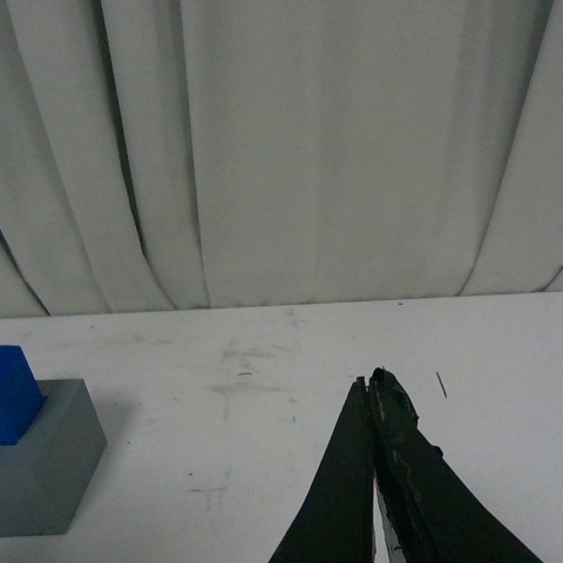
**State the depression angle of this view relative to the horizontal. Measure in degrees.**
approx. 30°

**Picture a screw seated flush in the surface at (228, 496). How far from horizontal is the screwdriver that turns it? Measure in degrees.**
approx. 90°

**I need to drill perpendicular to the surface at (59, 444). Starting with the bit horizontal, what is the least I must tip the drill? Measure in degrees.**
approx. 0°

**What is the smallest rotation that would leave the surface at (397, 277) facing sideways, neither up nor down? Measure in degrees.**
approx. 11°

